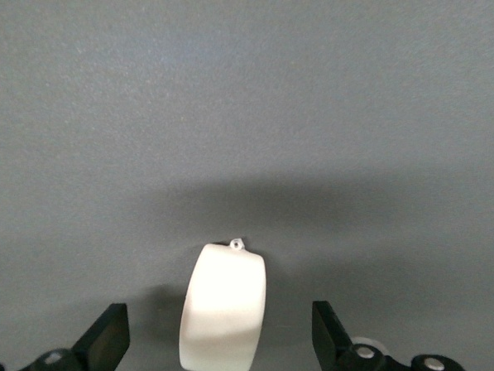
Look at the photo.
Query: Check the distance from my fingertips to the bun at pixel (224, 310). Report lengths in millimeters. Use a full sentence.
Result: Distance from the claw tips to the bun at pixel (224, 310) is estimated at 24 millimeters.
